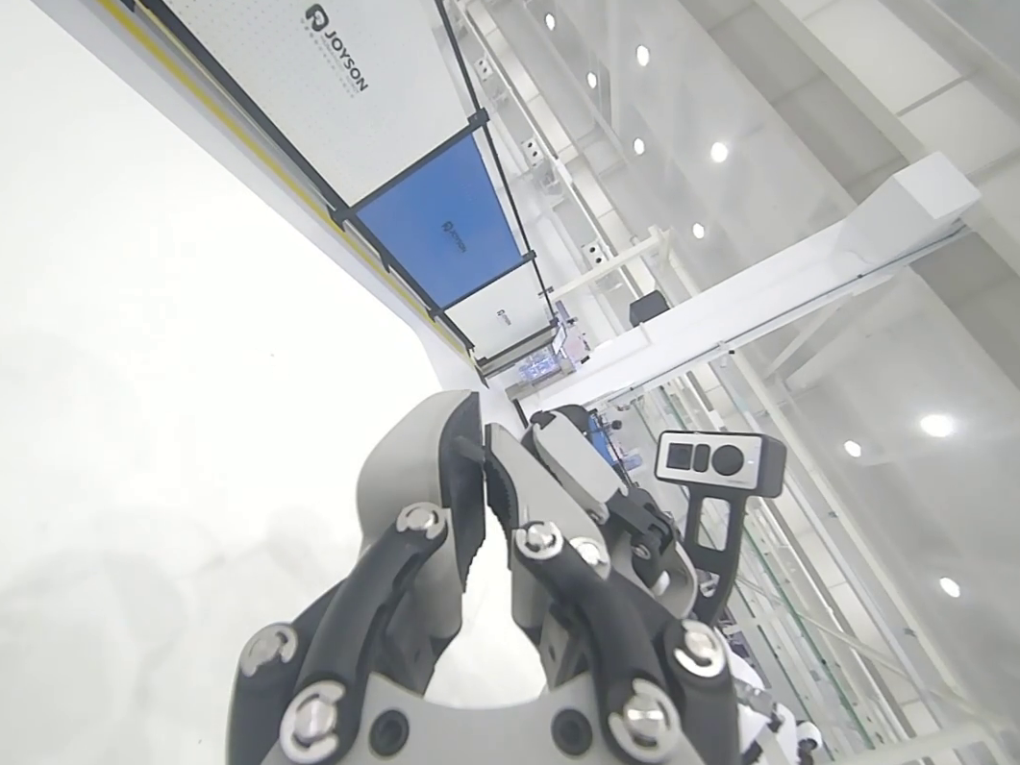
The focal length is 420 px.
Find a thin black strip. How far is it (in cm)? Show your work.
Pixel: (473, 122)
Edges: (356, 211), (486, 113)
Size in the image = √((486 − 356)² + (211 − 113)²) = 163 px
Physical size ≈ 71.4 cm
Depth = focal length × physical size ÷ size in the image = 420 × 71.4 ÷ 163 = 184.0 cm
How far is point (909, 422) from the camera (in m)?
3.21
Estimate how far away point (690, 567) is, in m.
0.20
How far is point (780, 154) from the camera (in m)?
3.17
